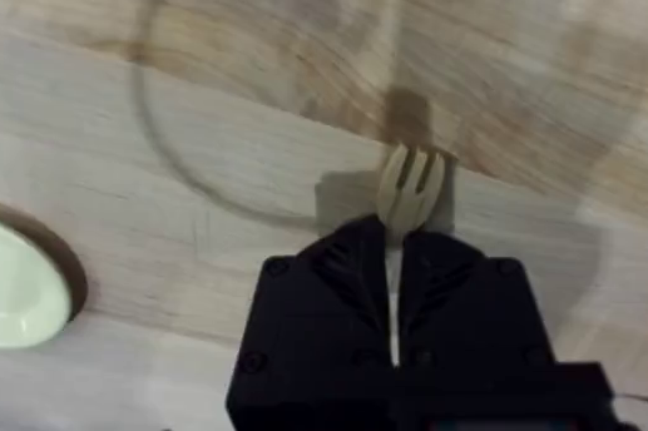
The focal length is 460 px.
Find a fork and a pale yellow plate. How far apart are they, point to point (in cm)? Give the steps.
Fork: at (411, 181), depth ~ 19.9 cm
Pale yellow plate: at (26, 292), depth ~ 21.5 cm
Offset in the image plane ~ 18.8 cm
Depth offset = 21.5 - 19.9 = 1.6 cm
Distance = sqrt(offset in the image plane**2 + depth offset**2) = sqrt(18.8**2 + 1.6**2) = 18.9 cm
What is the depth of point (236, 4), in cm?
16.2
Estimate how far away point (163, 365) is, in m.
0.248
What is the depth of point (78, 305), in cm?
22.6
